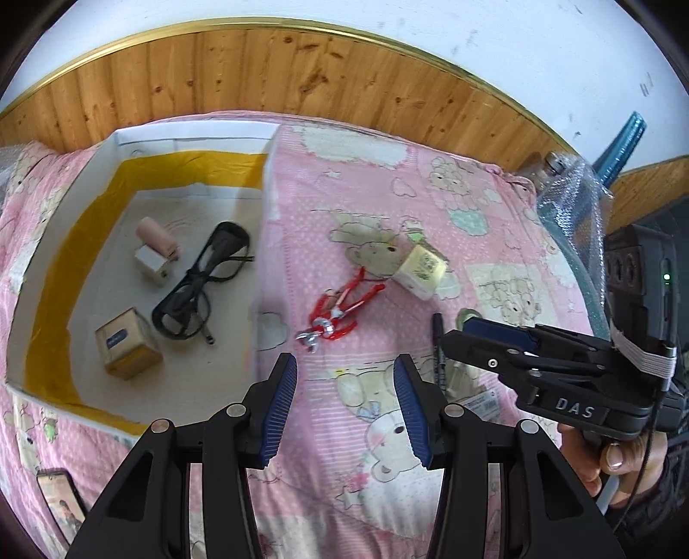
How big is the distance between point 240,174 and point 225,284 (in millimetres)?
145

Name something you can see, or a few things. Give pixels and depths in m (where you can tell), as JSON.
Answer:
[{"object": "wooden headboard", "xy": [267, 69]}, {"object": "white box", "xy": [52, 224]}, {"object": "cream box", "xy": [424, 269], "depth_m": 0.331}, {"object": "small brown carton", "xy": [127, 344], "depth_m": 0.172}, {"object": "phone", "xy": [60, 501]}, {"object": "white cube", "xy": [154, 257], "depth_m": 0.233}]

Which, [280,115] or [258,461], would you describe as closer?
[258,461]

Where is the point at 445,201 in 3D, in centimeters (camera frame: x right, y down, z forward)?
(19.6, -17.6, 46.5)

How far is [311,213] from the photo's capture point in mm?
354

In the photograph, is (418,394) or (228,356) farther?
(228,356)

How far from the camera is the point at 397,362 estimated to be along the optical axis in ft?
0.379

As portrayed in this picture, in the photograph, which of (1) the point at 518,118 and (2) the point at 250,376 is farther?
(1) the point at 518,118

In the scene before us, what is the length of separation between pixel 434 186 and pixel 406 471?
486 mm

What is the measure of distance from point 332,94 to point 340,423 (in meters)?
0.533

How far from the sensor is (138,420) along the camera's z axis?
179 millimetres

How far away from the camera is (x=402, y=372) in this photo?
0.348ft

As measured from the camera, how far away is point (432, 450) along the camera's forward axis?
0.210 feet

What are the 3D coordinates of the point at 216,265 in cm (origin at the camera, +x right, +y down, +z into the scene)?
(-13.6, -2.8, 25.9)

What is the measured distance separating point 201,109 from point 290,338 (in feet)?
1.527

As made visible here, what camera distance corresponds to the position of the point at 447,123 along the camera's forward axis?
0.481 metres

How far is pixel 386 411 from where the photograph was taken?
0.257 meters

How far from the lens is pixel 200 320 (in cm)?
24.5
